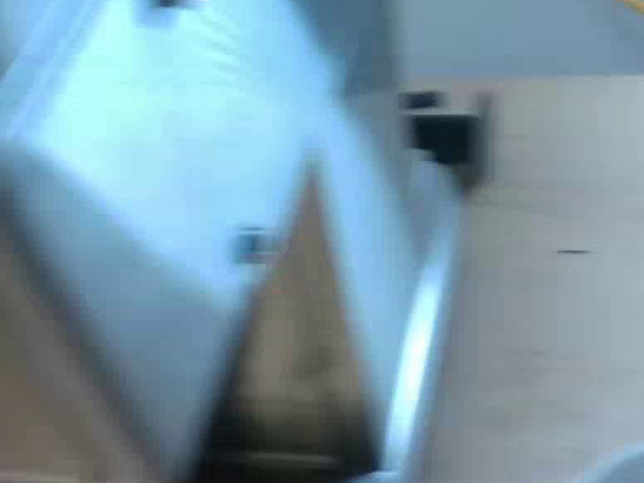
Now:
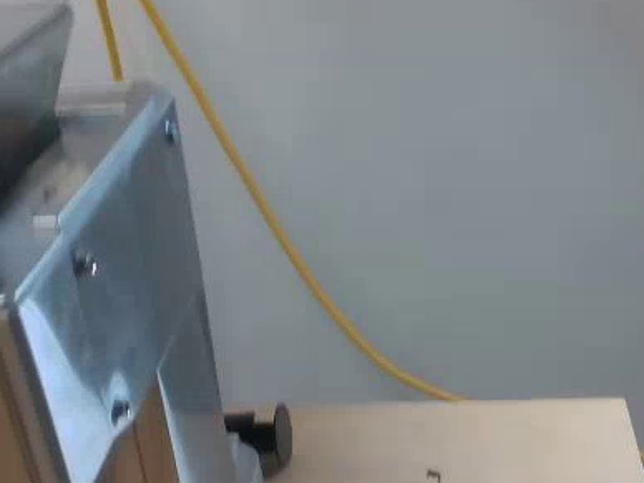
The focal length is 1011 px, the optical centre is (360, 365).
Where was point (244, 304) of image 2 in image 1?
out of view
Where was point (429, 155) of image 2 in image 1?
out of view
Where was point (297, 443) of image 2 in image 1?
[505, 143]
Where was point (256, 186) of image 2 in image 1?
out of view
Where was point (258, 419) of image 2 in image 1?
[445, 107]
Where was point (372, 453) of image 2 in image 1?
[609, 161]
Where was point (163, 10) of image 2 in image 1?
out of view
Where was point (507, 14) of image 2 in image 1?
out of view
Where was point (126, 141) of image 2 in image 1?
out of view
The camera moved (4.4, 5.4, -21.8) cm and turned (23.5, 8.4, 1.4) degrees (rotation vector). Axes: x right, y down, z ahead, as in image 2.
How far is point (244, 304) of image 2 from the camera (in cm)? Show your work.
In image 1: out of view, so can't triangulate
Depth by eye ≈ 144.8 cm
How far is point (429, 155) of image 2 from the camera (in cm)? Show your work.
In image 1: out of view, so can't triangulate
Depth by eye ≈ 130.9 cm
